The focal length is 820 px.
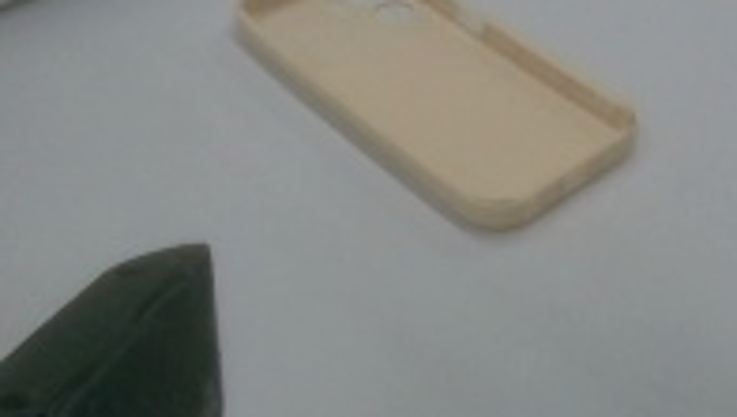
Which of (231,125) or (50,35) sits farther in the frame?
(50,35)

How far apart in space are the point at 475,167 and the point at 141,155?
0.121 m

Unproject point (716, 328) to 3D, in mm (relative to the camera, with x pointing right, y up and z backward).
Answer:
(107, -37, -240)

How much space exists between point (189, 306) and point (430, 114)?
234mm

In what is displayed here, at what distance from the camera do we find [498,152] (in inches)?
11.77

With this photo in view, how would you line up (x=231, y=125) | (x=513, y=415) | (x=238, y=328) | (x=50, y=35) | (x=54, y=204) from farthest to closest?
(x=50, y=35), (x=231, y=125), (x=54, y=204), (x=238, y=328), (x=513, y=415)

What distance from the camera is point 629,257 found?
0.262 m

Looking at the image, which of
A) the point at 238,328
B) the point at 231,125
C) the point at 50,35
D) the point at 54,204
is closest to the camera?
the point at 238,328

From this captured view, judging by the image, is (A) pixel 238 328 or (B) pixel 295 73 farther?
(B) pixel 295 73

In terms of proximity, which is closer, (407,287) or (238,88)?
(407,287)

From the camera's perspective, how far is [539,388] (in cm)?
22.9

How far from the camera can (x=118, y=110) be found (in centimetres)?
32.4

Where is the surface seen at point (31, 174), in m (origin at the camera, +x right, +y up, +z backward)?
(-0.117, 0.012, -0.301)

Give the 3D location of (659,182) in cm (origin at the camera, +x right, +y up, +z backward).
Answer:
(10.5, 0.9, -28.5)

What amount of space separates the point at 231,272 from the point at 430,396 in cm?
7.8

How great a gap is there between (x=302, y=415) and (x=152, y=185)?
10.9 centimetres

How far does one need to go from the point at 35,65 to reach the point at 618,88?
23.5cm

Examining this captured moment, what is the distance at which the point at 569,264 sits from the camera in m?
0.261

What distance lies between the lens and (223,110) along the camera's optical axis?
1.057 feet

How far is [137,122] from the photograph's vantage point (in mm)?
319

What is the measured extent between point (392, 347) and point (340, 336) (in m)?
0.016

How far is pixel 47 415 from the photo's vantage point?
0.064 meters

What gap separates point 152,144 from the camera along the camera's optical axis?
1.016ft
